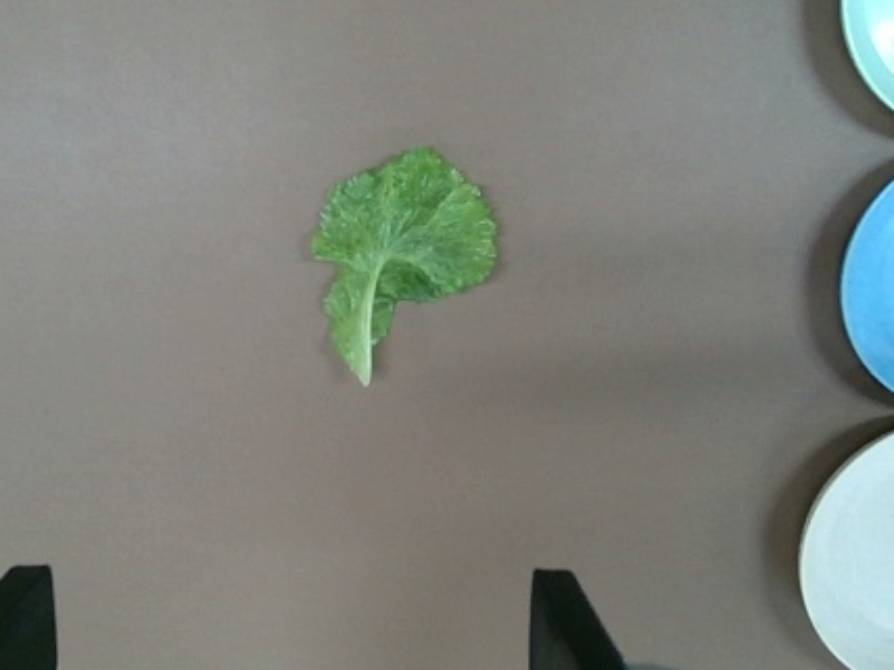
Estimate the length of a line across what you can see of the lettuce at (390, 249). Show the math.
Physical span ≈ 13.8 cm
Edge pixels: (324, 309), (466, 182)
Span in pixels = √((466 − 324)² + (309 − 182)²) = 191 px
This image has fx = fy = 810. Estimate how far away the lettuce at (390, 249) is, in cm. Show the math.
Distance from the camera = focal length × physical span / span in pixels = 810 × 13.8 / 191 = 58.5 cm
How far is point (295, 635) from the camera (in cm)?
65.0
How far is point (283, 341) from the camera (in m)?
0.612
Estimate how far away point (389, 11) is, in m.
0.573
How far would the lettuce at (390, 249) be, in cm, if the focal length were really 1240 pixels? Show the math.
Distance from the camera = focal length × physical span / span in pixels = 1240 × 13.8 / 191 = 89.6 cm
